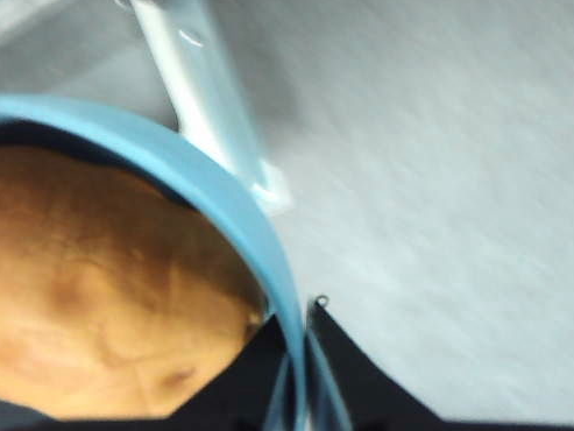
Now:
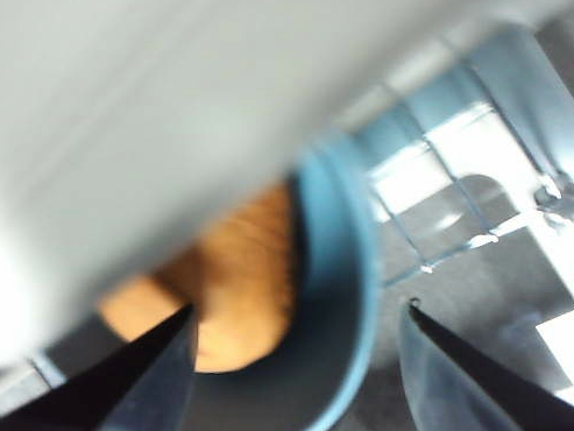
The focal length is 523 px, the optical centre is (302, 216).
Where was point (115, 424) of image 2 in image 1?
on the gripper
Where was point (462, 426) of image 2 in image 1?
on the gripper
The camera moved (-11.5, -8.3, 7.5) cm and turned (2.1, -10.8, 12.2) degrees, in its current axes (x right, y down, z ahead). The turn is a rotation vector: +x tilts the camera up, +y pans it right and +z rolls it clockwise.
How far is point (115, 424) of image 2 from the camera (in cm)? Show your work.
Match in image 1: it moves with the camera, so can't triangulate
Depth by eye ≈ 8.4 cm
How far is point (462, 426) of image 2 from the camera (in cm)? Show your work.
Match in image 1: it moves with the camera, so can't triangulate
Depth by eye ≈ 9.6 cm
